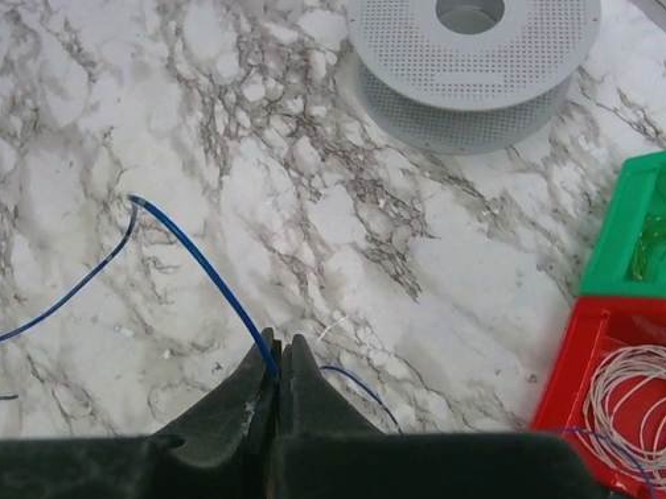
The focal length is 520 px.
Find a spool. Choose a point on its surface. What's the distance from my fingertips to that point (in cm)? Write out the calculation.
Where the fingertips would meet: at (287, 346), depth ~ 14.9 cm
Spool: at (472, 44), depth ~ 40.7 cm
Ahead = object depth - fingertip depth = 40.7 - 14.9 = 25.8 cm
Right of the fingertips ~ 13.6 cm
Down from the fingertips ~ -20.5 cm
Total distance = sqrt(ahead**2 + right**2 + down**2) = sqrt(25.8**2 + 13.6**2 + (-20.5)**2) = 35.6 cm
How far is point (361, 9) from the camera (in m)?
0.432
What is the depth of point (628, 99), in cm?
44.8
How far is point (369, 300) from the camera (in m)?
0.422
